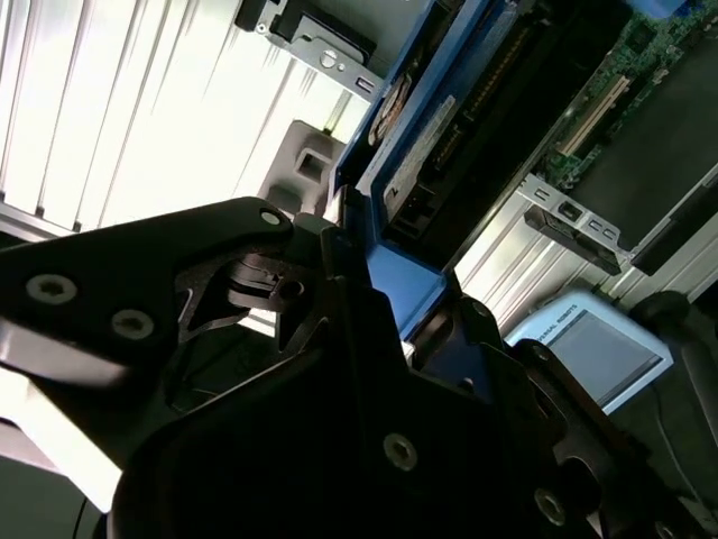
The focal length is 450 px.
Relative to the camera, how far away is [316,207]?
1.569ft

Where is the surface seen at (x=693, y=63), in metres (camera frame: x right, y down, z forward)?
(0.309, -0.187, 0.403)

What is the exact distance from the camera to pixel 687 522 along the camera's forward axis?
0.088 m

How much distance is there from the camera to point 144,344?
2.56 inches

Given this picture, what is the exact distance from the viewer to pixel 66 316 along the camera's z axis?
0.206 ft

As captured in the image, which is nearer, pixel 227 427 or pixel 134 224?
pixel 227 427

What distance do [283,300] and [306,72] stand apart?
1.217 feet

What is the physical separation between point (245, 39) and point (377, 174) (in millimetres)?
323

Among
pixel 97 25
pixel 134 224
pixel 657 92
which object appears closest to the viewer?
pixel 134 224

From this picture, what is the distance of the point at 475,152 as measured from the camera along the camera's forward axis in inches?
4.89

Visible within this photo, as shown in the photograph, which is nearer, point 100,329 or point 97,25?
point 100,329

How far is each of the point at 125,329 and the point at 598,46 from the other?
0.121m

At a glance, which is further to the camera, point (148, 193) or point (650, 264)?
point (148, 193)

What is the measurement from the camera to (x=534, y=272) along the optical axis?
0.555 m

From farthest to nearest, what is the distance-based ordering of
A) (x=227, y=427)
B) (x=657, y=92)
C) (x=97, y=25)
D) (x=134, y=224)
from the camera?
(x=657, y=92) > (x=97, y=25) > (x=134, y=224) > (x=227, y=427)

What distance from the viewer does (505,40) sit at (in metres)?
0.113

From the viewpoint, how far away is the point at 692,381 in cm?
53.3

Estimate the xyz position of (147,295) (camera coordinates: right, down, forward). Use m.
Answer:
(-0.034, 0.005, 0.072)

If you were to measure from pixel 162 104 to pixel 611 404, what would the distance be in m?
0.697

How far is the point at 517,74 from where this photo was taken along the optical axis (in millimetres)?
115

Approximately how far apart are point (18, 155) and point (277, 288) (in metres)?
0.488

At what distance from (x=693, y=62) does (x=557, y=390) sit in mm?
447

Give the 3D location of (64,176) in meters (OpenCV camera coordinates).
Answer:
(-0.309, -0.095, 0.464)
